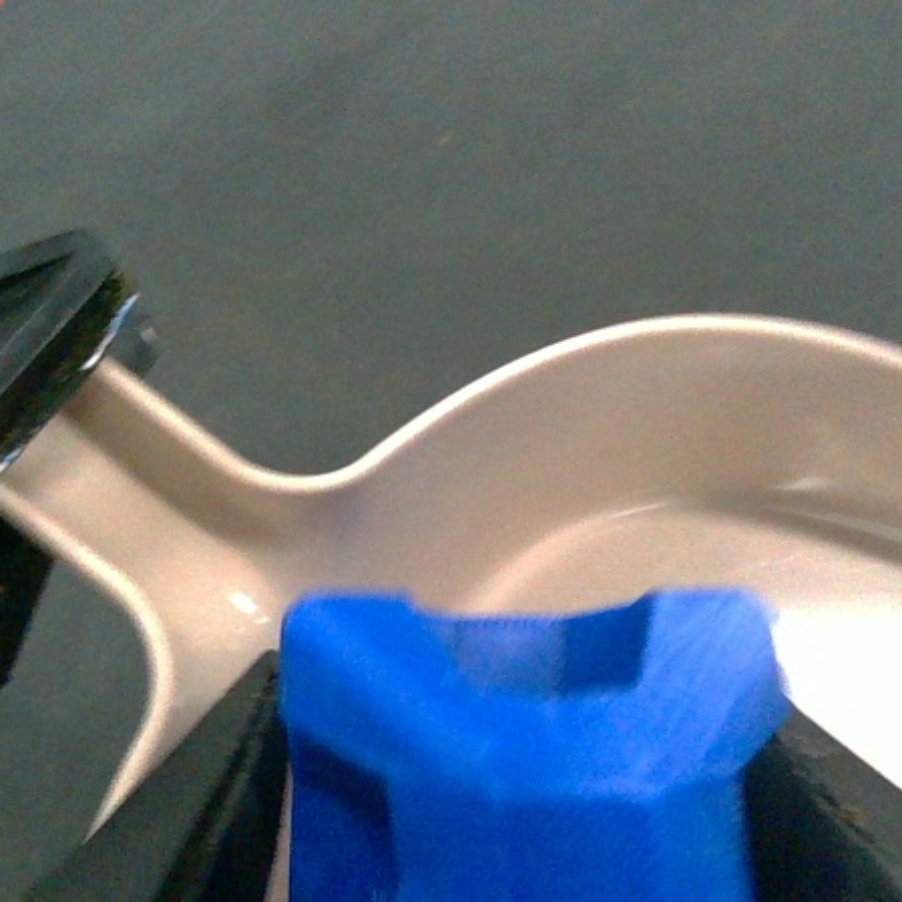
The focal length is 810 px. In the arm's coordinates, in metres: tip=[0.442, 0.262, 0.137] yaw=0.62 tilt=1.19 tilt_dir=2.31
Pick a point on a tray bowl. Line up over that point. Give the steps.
Tray bowl: at (722, 463)
Spot straight below the gripper: (487, 680)
Error right in the picture ≈ 0.042 m
Error up in the picture ≈ 0.066 m
Picture right, in the arm's axes = (cos(yaw), sin(yaw)) = (cos(0.62), sin(0.62)) = (0.814, 0.581)
Picture up, in the arm's axes = (-sin(yaw), cos(yaw)) = (-0.581, 0.814)
Move = error right × picture right + error up × picture up = 0.042 × (0.814, 0.581) + 0.066 × (-0.581, 0.814) = (-0.004, 0.078) m
New position = tip + move = (0.442, 0.262) + (-0.004, 0.078) = (0.438, 0.340) m
Length of the move = √((-0.004)² + 0.078²) = 0.078 m
Already lined up (within 0.02 m)? 0.078 ≥ 0.02, so no
